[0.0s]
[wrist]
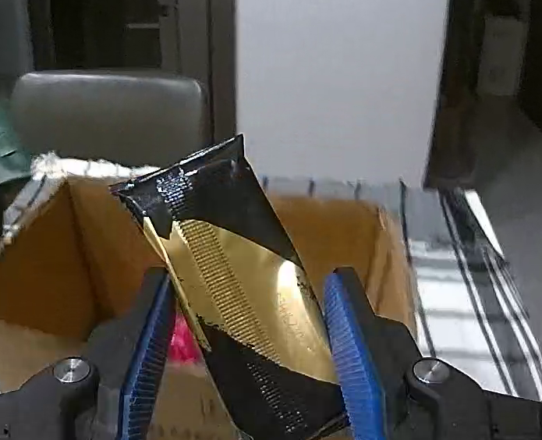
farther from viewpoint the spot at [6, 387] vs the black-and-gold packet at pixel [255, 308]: The spot at [6, 387]
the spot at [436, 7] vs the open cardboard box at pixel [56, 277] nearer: The open cardboard box at pixel [56, 277]
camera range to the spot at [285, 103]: 1386 mm
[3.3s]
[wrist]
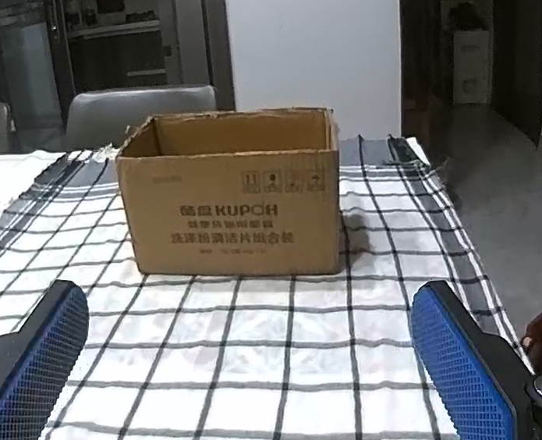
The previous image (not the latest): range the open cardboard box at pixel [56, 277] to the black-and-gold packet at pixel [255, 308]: 254 mm
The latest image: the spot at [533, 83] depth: 2644 mm
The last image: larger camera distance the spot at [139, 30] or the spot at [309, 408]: The spot at [139, 30]
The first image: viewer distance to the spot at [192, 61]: 1482 mm
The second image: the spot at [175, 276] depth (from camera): 549 mm
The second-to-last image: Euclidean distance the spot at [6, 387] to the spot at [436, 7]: 1299 mm
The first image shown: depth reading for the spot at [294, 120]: 1415 mm
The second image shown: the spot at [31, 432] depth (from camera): 87 mm
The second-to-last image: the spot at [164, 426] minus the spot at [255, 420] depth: 118 mm
